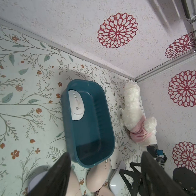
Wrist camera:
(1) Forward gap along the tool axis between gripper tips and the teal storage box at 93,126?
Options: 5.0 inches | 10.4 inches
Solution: 10.4 inches
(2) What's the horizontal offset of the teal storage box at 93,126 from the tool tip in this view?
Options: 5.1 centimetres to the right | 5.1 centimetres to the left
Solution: 5.1 centimetres to the left
